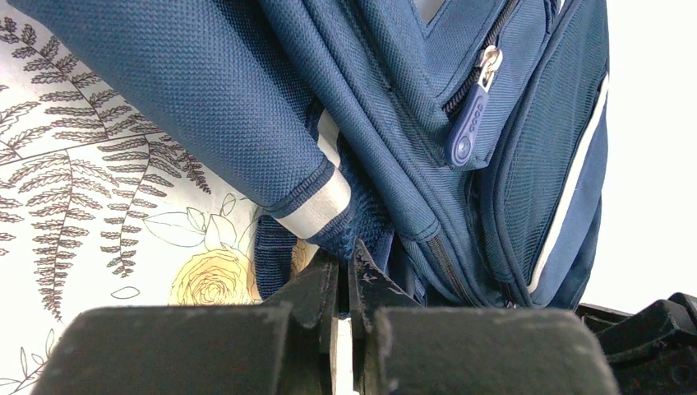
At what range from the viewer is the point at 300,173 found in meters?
0.109

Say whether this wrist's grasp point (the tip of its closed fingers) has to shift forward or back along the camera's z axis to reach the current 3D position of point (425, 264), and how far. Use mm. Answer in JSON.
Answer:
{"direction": "forward", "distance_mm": 25}

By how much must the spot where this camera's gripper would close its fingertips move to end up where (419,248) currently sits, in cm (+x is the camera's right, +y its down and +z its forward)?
(3.6, 0.4, 1.7)

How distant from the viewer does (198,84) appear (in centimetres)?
9.0

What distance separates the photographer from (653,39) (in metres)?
0.526

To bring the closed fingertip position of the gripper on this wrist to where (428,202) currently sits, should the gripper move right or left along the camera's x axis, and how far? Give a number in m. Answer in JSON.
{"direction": "right", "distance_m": 0.038}

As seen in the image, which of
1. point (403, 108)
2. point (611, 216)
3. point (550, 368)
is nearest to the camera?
point (550, 368)

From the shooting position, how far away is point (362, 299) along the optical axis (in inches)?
3.31

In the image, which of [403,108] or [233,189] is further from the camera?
[233,189]

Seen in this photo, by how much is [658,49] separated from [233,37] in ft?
2.229

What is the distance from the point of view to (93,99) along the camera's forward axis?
125 mm

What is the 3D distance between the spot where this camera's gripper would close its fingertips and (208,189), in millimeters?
63

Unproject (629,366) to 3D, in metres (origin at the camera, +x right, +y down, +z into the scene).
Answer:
(0.140, 0.083, 0.174)

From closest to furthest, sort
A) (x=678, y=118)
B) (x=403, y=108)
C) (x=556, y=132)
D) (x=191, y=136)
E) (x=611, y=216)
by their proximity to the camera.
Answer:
(x=191, y=136), (x=403, y=108), (x=556, y=132), (x=678, y=118), (x=611, y=216)

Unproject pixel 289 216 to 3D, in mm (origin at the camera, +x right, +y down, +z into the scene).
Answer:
(-18, 6, 115)

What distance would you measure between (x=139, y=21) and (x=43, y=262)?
3.42 inches

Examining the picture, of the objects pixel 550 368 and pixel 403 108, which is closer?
pixel 550 368

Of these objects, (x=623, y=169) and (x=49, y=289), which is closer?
(x=49, y=289)

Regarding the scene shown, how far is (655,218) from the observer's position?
0.572 m

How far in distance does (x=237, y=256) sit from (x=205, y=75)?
0.098 meters

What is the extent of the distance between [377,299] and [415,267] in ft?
0.316

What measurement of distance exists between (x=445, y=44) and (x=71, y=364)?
14.9 centimetres

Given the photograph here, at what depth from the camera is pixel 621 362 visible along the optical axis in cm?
17.8

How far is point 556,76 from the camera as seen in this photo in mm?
211

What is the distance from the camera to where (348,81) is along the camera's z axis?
11.7 cm

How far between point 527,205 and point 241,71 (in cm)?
17.9

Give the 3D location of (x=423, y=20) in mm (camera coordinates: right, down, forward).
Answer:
(30, -69, 138)
